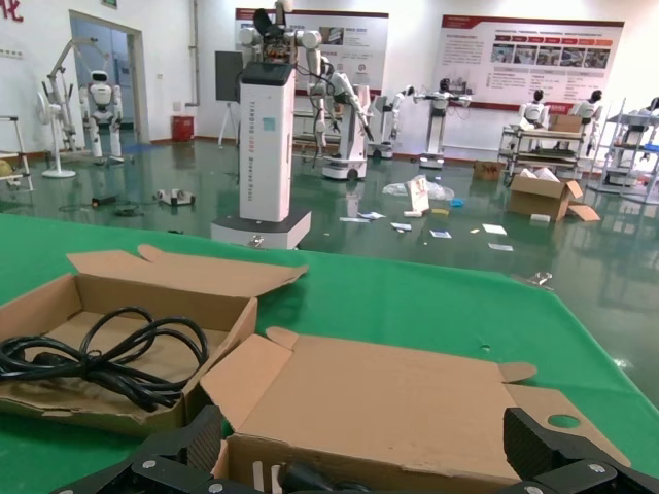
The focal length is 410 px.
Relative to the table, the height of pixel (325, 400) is four centimetres.
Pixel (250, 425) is five centimetres above the table.
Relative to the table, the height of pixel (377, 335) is zero centimetres.
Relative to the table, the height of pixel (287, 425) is five centimetres.
